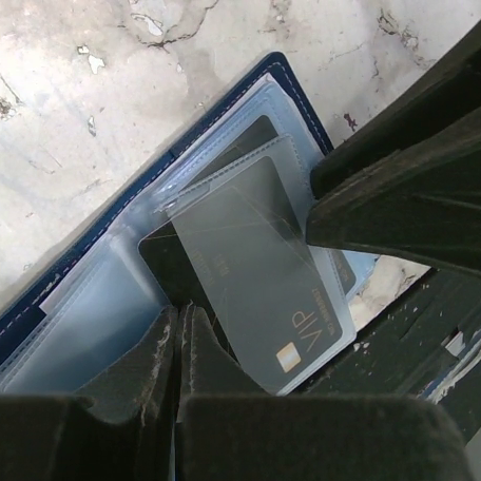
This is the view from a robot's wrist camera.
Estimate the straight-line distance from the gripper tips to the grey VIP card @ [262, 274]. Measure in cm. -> 3 cm
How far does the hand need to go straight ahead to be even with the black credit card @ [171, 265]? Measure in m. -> 0.01 m
